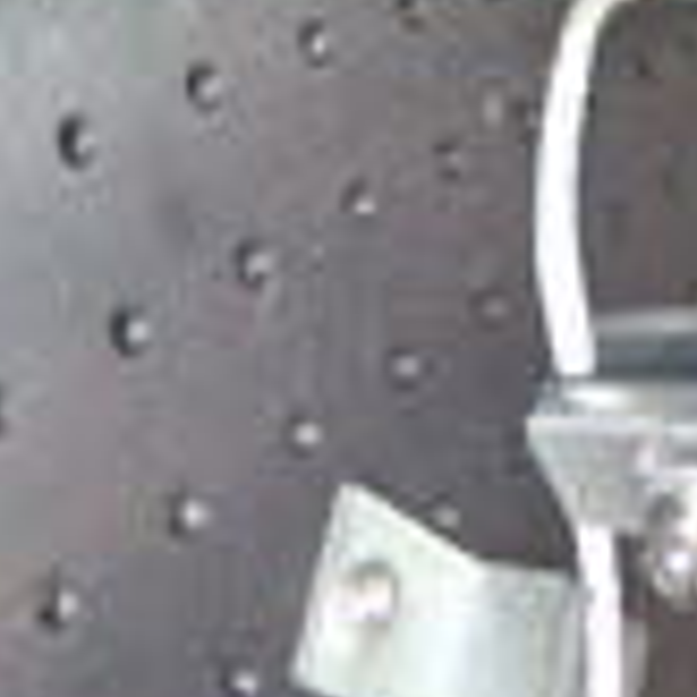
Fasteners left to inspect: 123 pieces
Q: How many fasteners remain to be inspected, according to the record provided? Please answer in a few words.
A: 123 pieces
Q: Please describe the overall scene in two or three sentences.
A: The photo is a blurry close-up of a dark grey surface covered with regularly spaced holes or studs. Pale metallic pieces, one of them bent and bearing a round fastener, occupy the lower and right-hand areas. A white, cord-like strand runs from top to bottom on the right side.
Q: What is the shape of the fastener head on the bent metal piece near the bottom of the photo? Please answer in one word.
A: Round
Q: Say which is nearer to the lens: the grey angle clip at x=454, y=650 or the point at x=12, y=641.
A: point at x=12, y=641
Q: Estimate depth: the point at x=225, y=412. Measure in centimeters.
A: 15.0
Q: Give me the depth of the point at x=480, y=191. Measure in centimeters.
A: 18.5
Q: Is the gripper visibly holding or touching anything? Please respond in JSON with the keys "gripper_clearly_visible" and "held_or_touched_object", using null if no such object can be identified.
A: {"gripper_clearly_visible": false, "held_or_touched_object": null}
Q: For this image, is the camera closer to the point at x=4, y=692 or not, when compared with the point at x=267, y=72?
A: yes
